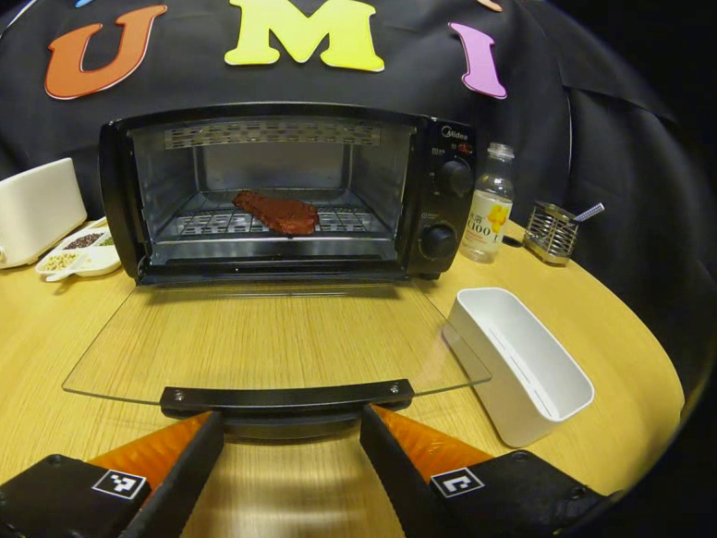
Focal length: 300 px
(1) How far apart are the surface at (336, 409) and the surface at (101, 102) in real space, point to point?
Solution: 73.8 centimetres
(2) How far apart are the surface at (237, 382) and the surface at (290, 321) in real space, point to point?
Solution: 8.5 centimetres
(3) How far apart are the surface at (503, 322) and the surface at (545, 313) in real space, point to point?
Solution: 11.3 centimetres
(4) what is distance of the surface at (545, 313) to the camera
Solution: 32.2 centimetres
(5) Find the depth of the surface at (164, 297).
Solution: 25.5 centimetres
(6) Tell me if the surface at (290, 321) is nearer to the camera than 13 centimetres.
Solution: no
